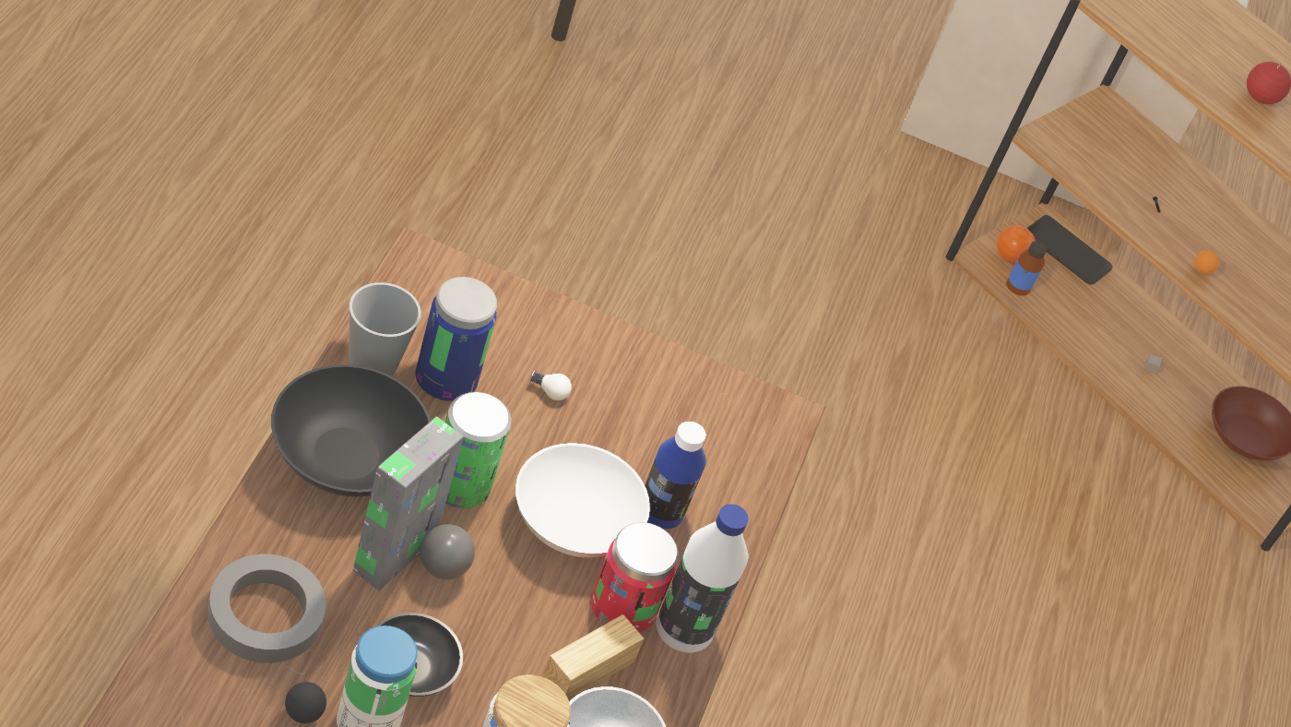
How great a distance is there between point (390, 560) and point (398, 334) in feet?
0.890

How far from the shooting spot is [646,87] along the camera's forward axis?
414.1 cm

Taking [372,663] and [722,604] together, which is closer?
[372,663]

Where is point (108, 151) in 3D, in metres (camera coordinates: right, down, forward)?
(-0.885, -0.349, 3.720)

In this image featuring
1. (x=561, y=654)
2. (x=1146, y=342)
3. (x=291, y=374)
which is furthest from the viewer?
(x=1146, y=342)

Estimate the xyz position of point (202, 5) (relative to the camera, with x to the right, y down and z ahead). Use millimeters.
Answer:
(-786, -636, 4004)

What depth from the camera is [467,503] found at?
238.5 cm

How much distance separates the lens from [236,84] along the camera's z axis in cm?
389.3

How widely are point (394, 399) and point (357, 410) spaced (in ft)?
0.138

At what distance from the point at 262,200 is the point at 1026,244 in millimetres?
1338

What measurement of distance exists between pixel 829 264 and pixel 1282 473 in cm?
85.2

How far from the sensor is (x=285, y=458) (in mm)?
2323

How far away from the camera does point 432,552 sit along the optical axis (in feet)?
7.525

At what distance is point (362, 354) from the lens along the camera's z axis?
2448 mm

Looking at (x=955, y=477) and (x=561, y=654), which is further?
(x=955, y=477)

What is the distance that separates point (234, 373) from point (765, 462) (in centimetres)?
121.9

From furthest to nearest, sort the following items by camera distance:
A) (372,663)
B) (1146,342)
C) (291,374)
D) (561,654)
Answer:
(1146,342) > (291,374) > (561,654) > (372,663)

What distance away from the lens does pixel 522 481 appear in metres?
2.395

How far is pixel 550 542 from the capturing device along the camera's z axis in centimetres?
234.1

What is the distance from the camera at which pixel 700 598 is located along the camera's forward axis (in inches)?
89.45

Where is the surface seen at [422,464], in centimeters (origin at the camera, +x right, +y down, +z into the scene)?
(-21.7, 9.8, 219.7)

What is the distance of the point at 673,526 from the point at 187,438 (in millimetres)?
1178
